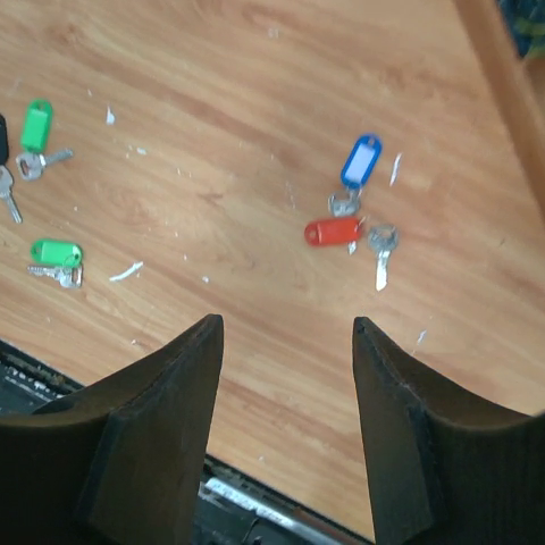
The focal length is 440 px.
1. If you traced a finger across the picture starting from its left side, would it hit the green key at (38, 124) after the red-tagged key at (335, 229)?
no
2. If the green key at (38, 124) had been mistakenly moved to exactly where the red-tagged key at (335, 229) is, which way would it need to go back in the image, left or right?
left
